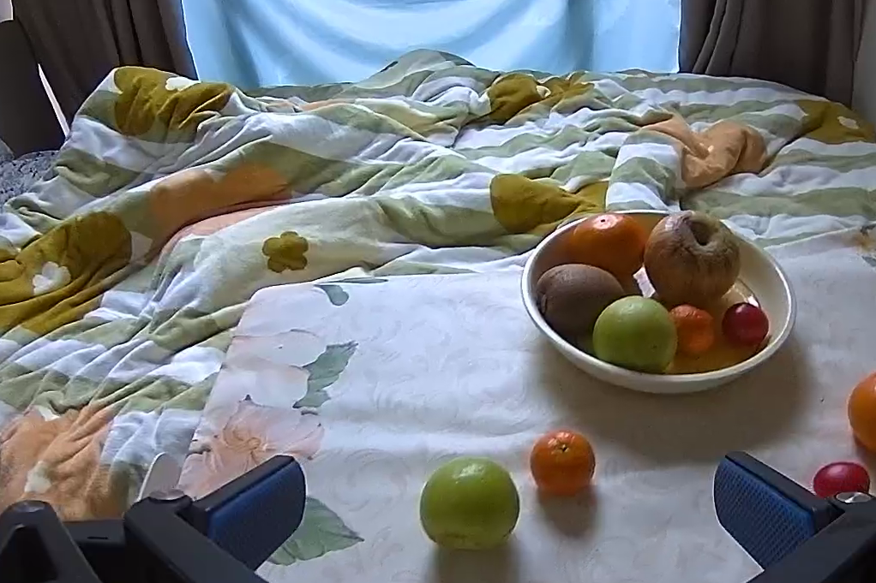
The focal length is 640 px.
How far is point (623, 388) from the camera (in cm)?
41.4
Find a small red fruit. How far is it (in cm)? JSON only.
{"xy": [839, 478], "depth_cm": 32.1}
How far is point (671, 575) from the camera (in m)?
0.31
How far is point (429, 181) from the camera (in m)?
0.95
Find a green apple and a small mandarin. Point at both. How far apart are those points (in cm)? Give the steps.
Green apple: pixel (471, 502), depth ≈ 30.5 cm
Small mandarin: pixel (562, 460), depth ≈ 34.0 cm
Difference in the image plane ≈ 4.9 cm
Depth difference = 34.0 - 30.5 = 3.5 cm
Straight-line distance = √(difference in the image plane² + depth difference²) = √(4.9² + 3.5²) = 6.0 cm
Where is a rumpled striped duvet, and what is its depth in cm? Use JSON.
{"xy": [251, 199], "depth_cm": 94.5}
